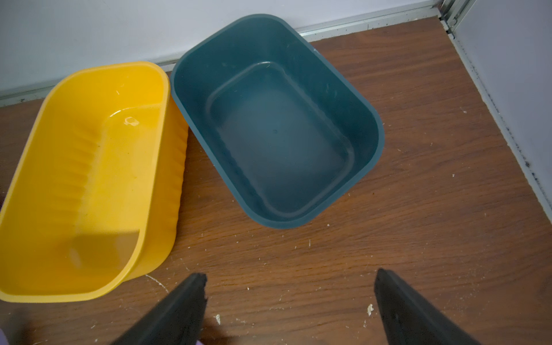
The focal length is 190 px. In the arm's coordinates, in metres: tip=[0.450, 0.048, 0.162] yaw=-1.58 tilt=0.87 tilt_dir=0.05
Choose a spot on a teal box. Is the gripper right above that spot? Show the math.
Teal box: at (278, 143)
Going straight down, the gripper lands at: (292, 271)
Gap right in the picture ~ -0.017 m
Gap up in the picture ~ 0.152 m
Picture right, in the arm's axes = (cos(yaw), sin(yaw)) = (cos(-1.58), sin(-1.58)) = (-0.009, -1.000)
Picture up, in the arm's axes = (-sin(yaw), cos(yaw)) = (1.000, -0.009)
Move = gap right * picture right + gap up * picture up = -0.017 * (-0.009, -1.000) + 0.152 * (1.000, -0.009) = (0.152, 0.016) m
Target = tip + move = (0.450, 0.048) + (0.152, 0.016) = (0.602, 0.064) m
Length of the move = sqrt(0.152**2 + 0.016**2) = 0.153 m
Lined up (within 0.02 m)? 0.153 >= 0.02, so no
